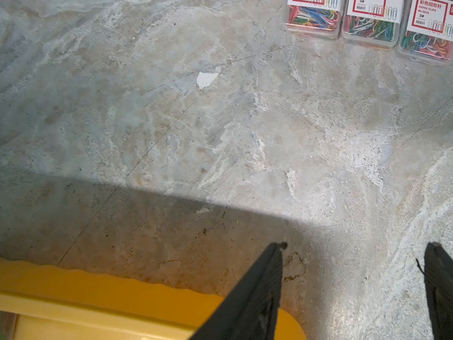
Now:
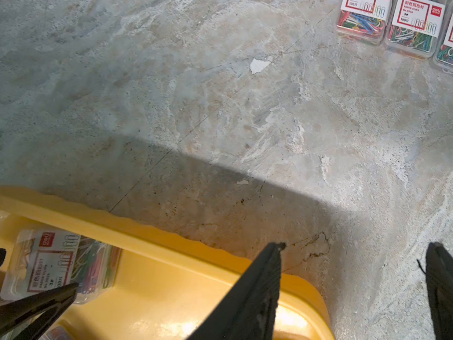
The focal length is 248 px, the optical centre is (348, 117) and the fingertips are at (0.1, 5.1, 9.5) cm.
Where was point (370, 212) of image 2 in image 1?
[345, 223]
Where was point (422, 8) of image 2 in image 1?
out of view
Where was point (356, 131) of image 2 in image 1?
[322, 138]
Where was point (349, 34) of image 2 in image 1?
[302, 31]
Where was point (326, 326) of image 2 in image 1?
out of view
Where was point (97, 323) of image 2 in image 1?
out of view
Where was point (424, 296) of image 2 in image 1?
[413, 303]
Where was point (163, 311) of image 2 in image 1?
out of view
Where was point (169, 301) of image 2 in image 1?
out of view
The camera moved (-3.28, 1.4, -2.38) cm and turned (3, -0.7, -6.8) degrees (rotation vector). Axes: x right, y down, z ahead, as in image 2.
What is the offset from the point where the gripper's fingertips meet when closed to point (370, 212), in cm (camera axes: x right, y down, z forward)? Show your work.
In image 1: (345, 223)
Lens distortion: small
Corrected for the turn = (345, 223) rotated by (-3, 0.7, 6.8) degrees = (334, 238)
Parallax in x = 334 − 370 = -36 px
Pixels from centre = 334 − 348 = -14 px
Depth = (focal length × move right − pixels from centre × move ahead) / parallax = (248 × (-3.28) − (-14) × (-2.38)) / (-36) = (-813.44 − 33.32) / (-36) = -846.76 / (-36) = 23.5 cm
Right of the camera ≈ 2.1 cm
Down from the camera ≈ 8.3 cm
From the fingertips = (right, down, depth) − fingertips = (2.1, 8.3, 23.5) − (0.1, 5.1, 9.5) = (2.0, 3.2, 14.0) cm
If I closed now, would that point be between the fingertips? no
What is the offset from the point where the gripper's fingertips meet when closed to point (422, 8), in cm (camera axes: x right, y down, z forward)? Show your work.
In image 1: out of view, so can't triangulate
Depth by eye ≈ 25.4 cm
Right of the camera ≈ 7.5 cm
Down from the camera ≈ -10.4 cm
From the fingertips = (right, down, depth) − fingertips = (7.5, -10.4, 25.4) − (0.1, 5.1, 9.5) = (7.4, -15.5, 15.9) cm
If I closed now, would that point be between the fingertips? no
